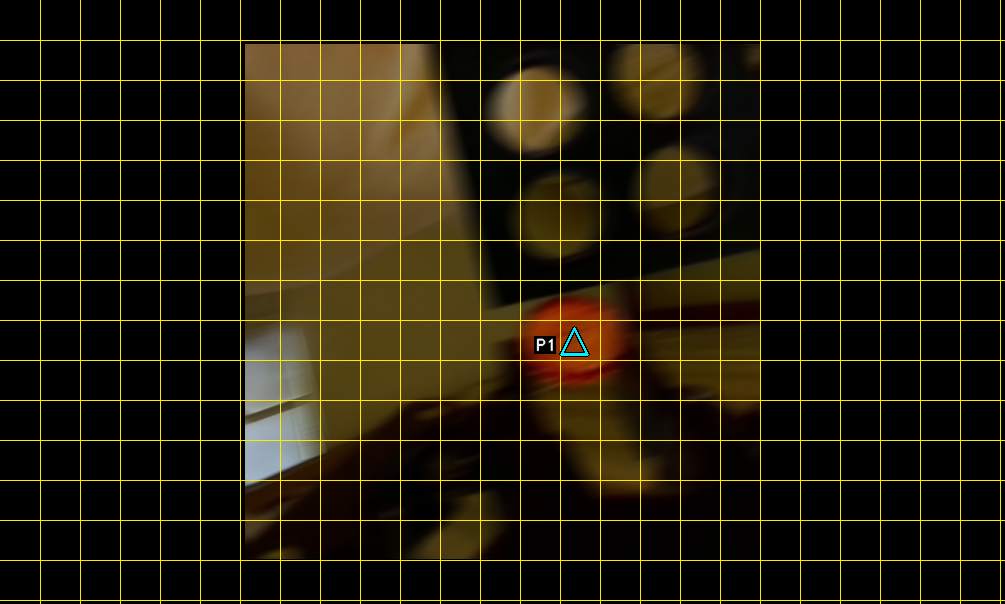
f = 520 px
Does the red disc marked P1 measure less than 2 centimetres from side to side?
no

